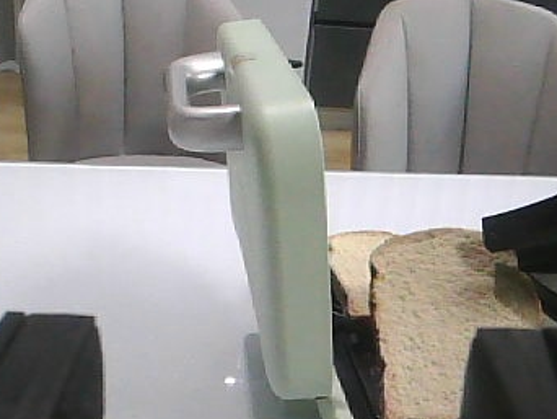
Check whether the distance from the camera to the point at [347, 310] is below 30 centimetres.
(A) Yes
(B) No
B
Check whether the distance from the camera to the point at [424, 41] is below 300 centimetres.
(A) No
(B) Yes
B
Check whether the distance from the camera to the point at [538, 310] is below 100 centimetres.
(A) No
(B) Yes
B
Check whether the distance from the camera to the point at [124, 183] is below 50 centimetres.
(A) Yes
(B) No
B
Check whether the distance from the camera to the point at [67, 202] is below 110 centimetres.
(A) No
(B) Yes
B
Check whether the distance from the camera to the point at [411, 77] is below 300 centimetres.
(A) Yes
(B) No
A
